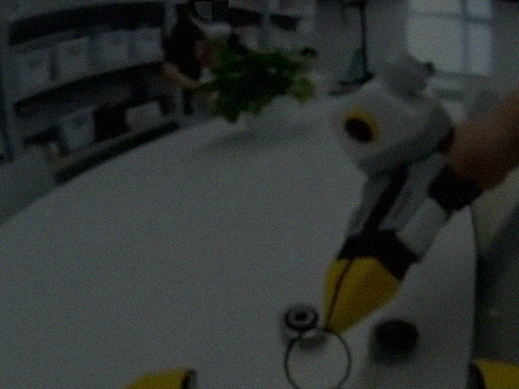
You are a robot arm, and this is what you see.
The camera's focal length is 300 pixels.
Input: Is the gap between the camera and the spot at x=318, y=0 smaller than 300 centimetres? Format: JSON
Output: {"value": false}
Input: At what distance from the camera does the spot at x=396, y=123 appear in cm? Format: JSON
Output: {"value_cm": 18.2}
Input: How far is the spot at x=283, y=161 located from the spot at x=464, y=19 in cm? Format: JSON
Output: {"value_cm": 496.0}
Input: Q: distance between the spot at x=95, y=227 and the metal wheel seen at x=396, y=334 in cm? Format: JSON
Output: {"value_cm": 55.6}
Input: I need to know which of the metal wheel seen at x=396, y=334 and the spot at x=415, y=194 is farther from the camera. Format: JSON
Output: {"value": "metal wheel seen at x=396, y=334"}
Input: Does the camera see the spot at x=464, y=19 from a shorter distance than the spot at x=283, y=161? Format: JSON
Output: {"value": false}
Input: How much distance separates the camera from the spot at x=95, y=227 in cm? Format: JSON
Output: {"value_cm": 54.2}
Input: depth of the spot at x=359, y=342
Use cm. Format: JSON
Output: {"value_cm": 22.4}
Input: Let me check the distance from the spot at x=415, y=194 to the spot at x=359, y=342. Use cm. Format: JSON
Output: {"value_cm": 13.8}
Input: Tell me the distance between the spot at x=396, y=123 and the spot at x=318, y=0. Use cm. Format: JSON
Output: {"value_cm": 549.1}
